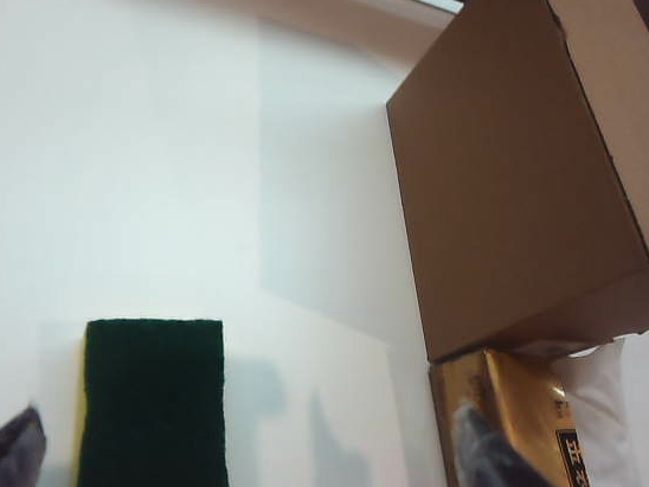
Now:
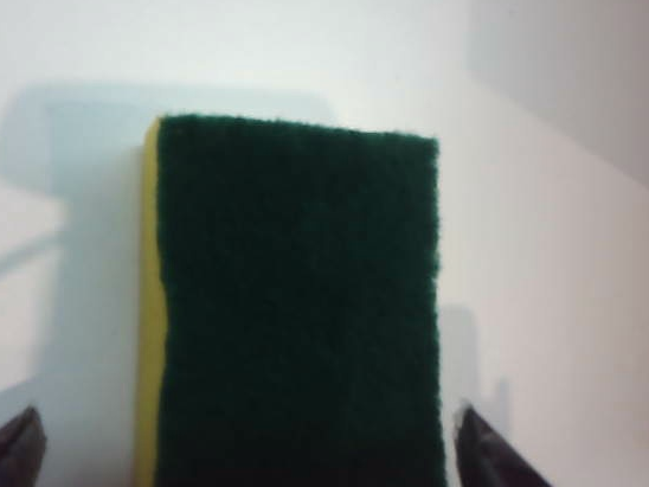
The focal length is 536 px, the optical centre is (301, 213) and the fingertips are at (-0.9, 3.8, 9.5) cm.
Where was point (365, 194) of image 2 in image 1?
[185, 347]
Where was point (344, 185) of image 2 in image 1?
[174, 344]
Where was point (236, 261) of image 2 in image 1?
[120, 381]
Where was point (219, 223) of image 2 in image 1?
[112, 364]
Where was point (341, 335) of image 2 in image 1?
[172, 414]
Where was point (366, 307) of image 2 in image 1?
[185, 400]
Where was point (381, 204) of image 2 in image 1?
[194, 352]
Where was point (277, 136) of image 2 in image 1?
[141, 325]
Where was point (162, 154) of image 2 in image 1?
[87, 336]
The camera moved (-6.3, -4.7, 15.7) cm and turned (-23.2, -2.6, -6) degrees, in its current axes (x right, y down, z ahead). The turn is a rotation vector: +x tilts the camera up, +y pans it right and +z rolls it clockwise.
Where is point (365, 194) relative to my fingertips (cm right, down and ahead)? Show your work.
Match in image 1: (185, 347)
Lens distortion: small
Without the rotation = (185, 347) rotated by (23.2, 2.6, 6) degrees = (210, 115)
Shift in x = 210 - 365 = -155 px
Pixels from centre = 210 - 301 = -91 px
Depth = (focal length * move right - pixels from centre * move ahead) / shift = (536 * (-6.3) - (-91) * 15.7) / (-155) = (-3376.8 - (-1428.7)) / (-155) = -1948.1 / (-155) = 12.6 cm
Right of the camera = (x - centre x) * depth / focal length = (365 - 301) * 12.6 / 536 = 1.5 cm
Down from the camera = (y - centre y) * depth / focal length = (194 - 213) * 12.6 / 536 = -0.4 cm
From the fingertips = (right, down, depth) - fingertips = (1.5, -0.4, 12.6) - (-0.9, 3.8, 9.5) = (2.4, -4.2, 3.1) cm
Would closing now pinch that exact spot? no
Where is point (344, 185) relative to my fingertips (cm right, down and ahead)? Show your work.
Match in image 1: (174, 344)
Lens distortion: small
Without the rotation = (174, 344) rotated by (23.2, 2.6, 6) degrees = (200, 111)
Shift in x = 200 - 344 = -144 px
Pixels from centre = 200 - 301 = -101 px
Depth = (focal length * move right - pixels from centre * move ahead) / shift = (536 * (-6.3) - (-101) * 15.7) / (-144) = (-3376.8 - (-1585.7)) / (-144) = -1791.1 / (-144) = 12.4 cm
Right of the camera = (x - centre x) * depth / focal length = (344 - 301) * 12.4 / 536 = 1.0 cm
Down from the camera = (y - centre y) * depth / focal length = (185 - 213) * 12.4 / 536 = -0.6 cm
From the fingertips = (right, down, depth) - fingertips = (1.0, -0.6, 12.4) - (-0.9, 3.8, 9.5) = (1.9, -4.4, 2.9) cm
Would closing now pinch that exact spot? no
